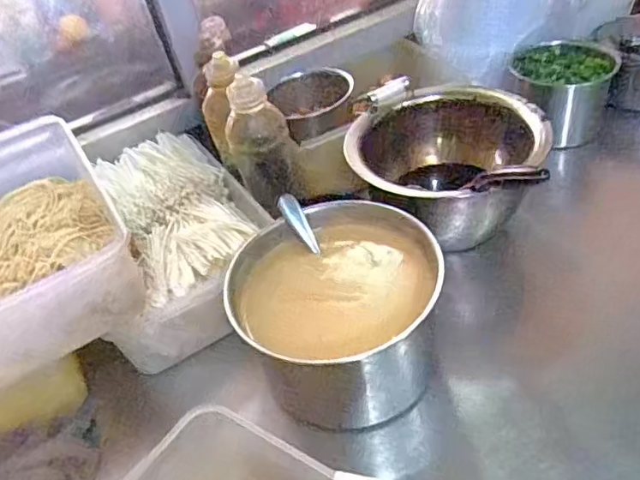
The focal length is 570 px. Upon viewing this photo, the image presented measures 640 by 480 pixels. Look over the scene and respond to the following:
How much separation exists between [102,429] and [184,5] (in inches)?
20.01

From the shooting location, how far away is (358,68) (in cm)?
85.8

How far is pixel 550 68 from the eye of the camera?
0.77m

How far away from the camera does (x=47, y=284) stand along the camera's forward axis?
0.48 m

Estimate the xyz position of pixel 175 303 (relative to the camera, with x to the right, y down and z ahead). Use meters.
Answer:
(-0.145, 0.064, 0.572)

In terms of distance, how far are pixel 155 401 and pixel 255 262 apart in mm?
190

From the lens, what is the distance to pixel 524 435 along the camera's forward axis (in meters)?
0.50

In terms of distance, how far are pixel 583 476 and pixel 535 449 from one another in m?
0.04

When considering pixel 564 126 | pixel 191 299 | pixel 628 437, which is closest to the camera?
pixel 628 437

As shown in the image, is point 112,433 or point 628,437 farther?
point 112,433

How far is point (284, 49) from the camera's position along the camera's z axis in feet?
2.80

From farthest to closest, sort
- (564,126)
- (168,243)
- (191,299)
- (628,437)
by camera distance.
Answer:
(564,126) > (168,243) > (191,299) > (628,437)

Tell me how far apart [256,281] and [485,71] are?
0.49m

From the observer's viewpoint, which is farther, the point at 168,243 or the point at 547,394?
the point at 168,243

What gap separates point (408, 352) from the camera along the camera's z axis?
54.8cm

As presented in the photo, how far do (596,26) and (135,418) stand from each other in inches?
30.14

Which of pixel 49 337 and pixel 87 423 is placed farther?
pixel 87 423

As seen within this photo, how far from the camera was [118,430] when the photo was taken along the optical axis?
0.59 m

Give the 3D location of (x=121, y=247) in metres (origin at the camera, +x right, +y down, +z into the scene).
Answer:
(-0.174, 0.006, 0.502)

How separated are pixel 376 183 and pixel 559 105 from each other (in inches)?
11.62

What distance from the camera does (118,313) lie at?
0.53 m

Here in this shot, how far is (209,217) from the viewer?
644mm

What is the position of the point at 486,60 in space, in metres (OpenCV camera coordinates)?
(0.237, -0.256, 0.819)
